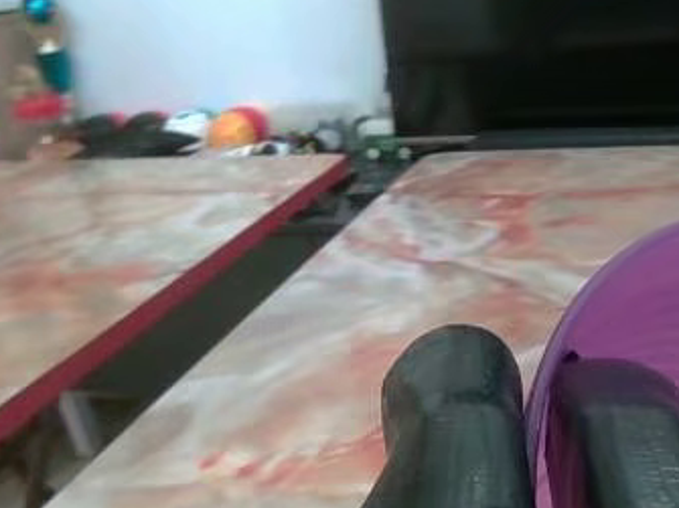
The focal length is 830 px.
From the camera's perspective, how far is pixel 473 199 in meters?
0.752

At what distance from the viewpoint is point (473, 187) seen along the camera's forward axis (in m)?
0.790

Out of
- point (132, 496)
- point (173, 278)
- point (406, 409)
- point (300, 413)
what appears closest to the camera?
point (406, 409)

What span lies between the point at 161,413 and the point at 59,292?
245 millimetres

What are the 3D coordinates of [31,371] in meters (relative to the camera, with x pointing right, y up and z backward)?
(-0.190, -0.074, -0.532)

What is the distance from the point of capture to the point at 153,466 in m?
0.409

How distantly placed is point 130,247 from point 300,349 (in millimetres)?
297

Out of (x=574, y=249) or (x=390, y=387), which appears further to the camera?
(x=574, y=249)

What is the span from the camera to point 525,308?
0.511 meters

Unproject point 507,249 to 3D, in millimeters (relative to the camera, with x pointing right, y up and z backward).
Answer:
(128, 3, -610)

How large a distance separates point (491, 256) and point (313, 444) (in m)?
0.251

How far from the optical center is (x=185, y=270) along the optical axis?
2.197 ft

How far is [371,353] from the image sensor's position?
1.591ft

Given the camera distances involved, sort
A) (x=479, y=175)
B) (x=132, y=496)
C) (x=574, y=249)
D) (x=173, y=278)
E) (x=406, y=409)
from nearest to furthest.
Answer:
(x=406, y=409) → (x=132, y=496) → (x=574, y=249) → (x=173, y=278) → (x=479, y=175)

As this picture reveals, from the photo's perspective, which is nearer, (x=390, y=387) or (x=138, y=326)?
(x=390, y=387)

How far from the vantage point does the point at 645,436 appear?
69 millimetres

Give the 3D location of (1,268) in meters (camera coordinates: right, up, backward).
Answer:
(-0.288, -0.014, -0.744)

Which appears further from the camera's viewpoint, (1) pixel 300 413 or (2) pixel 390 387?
(1) pixel 300 413

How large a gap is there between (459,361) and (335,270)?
531 mm

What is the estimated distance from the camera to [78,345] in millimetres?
562

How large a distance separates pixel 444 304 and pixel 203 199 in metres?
0.415

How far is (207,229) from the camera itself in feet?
2.538

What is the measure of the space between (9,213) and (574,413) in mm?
934
